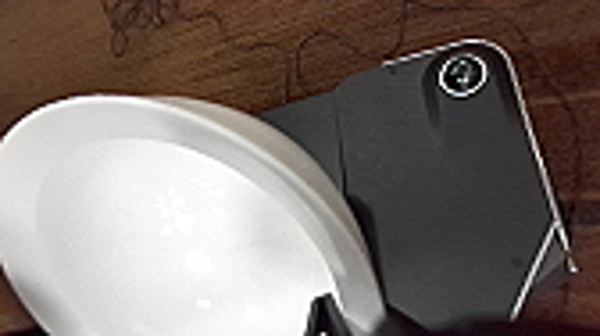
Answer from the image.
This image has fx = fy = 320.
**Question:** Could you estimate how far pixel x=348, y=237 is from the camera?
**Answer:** The camera is 121 millimetres from pixel x=348, y=237.

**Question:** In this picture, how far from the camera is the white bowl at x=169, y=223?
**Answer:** Depth: 162 millimetres.

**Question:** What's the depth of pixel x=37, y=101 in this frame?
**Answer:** Close to 1042 millimetres.

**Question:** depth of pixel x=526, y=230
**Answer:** It's about 348 millimetres away.

